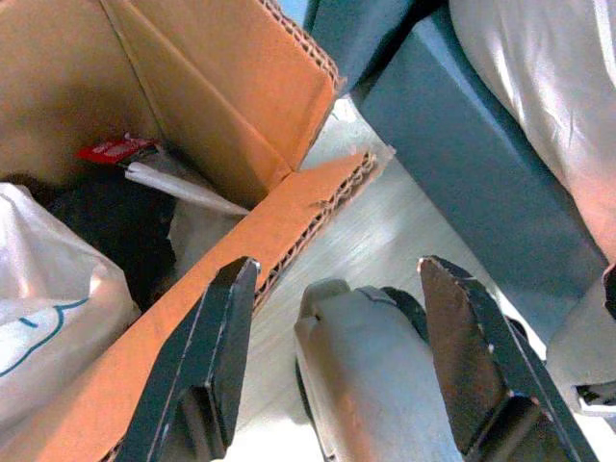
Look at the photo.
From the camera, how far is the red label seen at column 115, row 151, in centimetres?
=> 38.8 cm
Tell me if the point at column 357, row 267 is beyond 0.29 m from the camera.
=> yes
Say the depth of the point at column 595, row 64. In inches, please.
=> 13.0 in
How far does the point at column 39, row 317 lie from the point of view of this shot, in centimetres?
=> 21.1 cm
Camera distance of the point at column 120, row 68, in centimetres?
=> 33.0 cm
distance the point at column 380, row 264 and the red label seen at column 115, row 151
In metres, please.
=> 0.383 m
